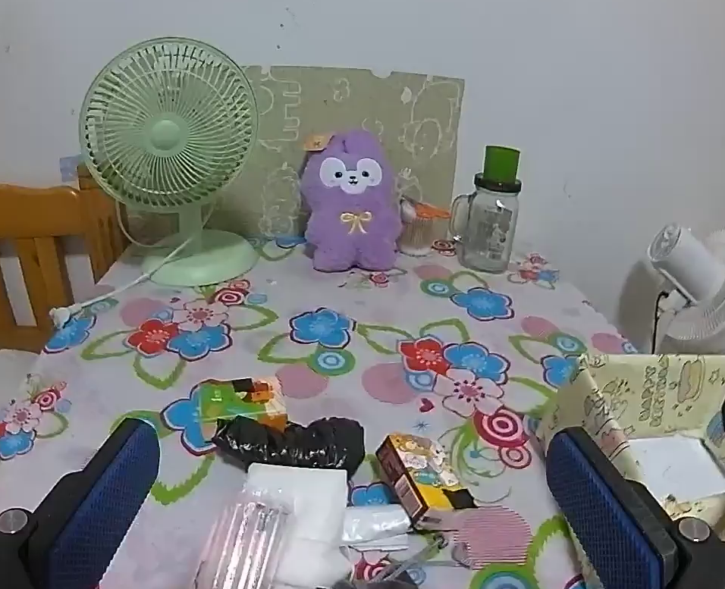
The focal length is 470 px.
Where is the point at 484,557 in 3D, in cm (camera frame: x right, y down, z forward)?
(8.4, 17.9, 27.5)

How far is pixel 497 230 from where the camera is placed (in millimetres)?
670

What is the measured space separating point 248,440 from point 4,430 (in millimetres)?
242

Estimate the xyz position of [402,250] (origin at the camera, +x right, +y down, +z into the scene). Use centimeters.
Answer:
(6.4, -7.0, 74.6)

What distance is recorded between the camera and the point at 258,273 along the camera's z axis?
25.55 inches

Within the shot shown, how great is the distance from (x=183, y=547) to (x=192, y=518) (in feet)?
0.09

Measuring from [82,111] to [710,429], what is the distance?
0.75 m

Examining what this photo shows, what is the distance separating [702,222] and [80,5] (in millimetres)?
1330

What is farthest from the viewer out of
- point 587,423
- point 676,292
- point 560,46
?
point 676,292

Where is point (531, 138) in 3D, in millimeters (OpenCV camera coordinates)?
(299, -275, 756)

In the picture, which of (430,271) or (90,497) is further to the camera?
(430,271)

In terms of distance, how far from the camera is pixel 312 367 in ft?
1.52

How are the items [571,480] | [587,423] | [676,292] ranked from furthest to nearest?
[676,292], [587,423], [571,480]

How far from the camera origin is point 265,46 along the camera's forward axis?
63.8cm

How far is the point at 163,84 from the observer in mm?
448

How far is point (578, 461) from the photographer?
3.72 inches

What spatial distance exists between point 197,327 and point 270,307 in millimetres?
96

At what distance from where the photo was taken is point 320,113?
70.1 cm

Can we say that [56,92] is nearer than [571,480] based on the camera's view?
No

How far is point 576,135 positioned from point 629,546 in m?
0.84

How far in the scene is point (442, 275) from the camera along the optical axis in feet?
2.23

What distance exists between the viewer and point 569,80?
0.71 metres

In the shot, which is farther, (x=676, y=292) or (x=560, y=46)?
(x=676, y=292)
